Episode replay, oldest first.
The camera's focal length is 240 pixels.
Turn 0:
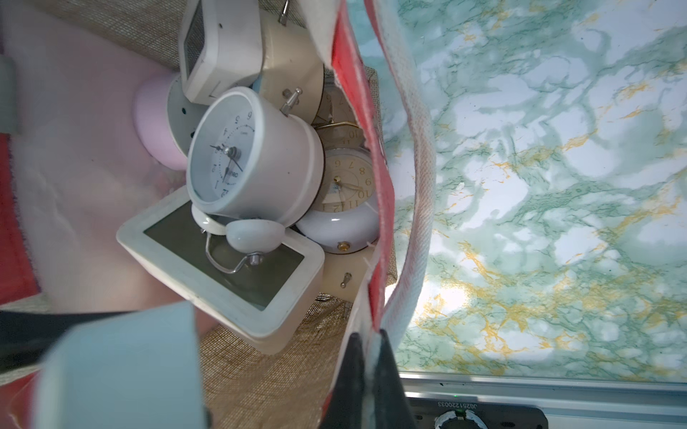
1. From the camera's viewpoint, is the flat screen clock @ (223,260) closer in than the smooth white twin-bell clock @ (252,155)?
no
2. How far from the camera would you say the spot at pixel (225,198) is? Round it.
about 14 cm
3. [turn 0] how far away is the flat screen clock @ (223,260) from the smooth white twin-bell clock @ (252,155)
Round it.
about 8 cm
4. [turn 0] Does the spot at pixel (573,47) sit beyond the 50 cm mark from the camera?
no
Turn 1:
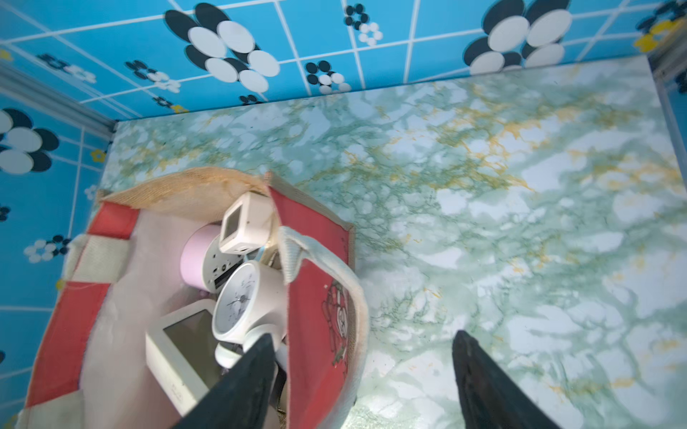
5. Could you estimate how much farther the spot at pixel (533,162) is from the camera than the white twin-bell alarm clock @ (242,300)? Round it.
about 14 cm
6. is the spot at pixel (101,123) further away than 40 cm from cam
yes
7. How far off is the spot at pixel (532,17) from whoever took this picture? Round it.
about 36 cm
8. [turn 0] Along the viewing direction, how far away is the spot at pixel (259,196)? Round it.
about 15 cm
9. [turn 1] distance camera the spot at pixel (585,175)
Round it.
about 36 cm
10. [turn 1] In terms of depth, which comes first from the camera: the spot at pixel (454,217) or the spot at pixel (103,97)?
the spot at pixel (454,217)
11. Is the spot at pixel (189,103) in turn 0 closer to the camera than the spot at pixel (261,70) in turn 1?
yes
